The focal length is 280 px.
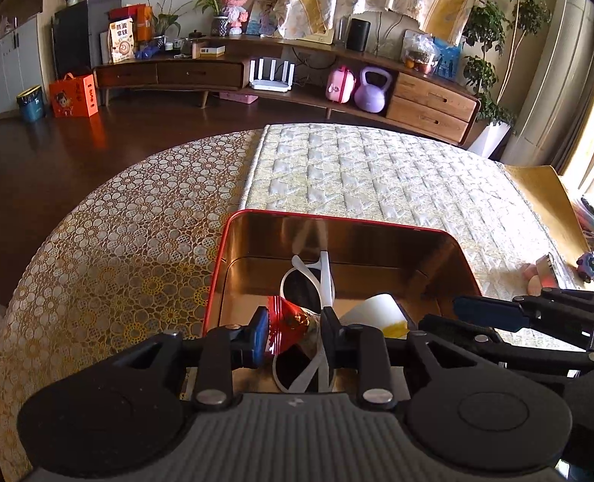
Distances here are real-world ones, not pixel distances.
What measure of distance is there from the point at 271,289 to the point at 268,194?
0.406 feet

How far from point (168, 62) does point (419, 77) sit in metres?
1.462

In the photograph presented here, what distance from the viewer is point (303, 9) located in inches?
49.04

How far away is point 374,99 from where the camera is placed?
1.399 meters

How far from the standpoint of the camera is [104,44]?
1262mm

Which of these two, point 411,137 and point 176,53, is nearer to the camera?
point 411,137

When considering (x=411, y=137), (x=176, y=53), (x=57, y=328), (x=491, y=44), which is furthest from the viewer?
(x=176, y=53)

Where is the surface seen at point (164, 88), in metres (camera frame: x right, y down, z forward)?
(-0.842, -0.977, 1.482)

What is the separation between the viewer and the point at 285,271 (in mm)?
234

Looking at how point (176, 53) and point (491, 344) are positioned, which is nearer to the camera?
point (491, 344)

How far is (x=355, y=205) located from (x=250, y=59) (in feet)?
5.014

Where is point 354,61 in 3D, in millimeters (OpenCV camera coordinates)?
(331, -1036, 1382)

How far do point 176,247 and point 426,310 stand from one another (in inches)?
9.27

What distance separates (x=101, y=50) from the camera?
129.7cm

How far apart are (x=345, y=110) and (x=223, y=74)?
0.741 m

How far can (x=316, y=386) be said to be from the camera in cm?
14.9

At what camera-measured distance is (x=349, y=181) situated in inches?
13.92

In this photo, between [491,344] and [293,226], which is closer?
[491,344]

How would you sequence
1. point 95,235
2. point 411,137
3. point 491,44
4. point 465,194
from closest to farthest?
point 95,235
point 465,194
point 411,137
point 491,44

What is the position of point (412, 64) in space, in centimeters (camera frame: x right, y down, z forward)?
(67.4, -102.8, 131.8)

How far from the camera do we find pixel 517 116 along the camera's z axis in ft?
4.306

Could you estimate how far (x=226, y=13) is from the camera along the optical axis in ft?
4.205

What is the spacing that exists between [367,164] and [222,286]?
290 millimetres
